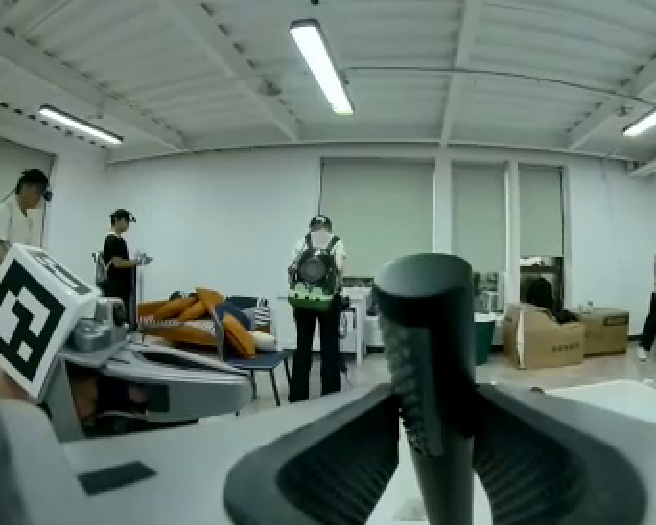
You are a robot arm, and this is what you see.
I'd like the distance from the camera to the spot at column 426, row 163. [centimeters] The camera is 337.1 cm from the spot at column 426, row 163.
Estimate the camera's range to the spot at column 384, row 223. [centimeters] Approximately 354.2 cm.
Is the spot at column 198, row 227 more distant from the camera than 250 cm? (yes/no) yes
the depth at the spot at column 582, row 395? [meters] About 0.842 m from the camera.
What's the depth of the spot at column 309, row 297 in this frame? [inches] Around 91.5 in.
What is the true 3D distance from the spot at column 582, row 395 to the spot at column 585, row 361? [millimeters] Estimated: 2160 mm.
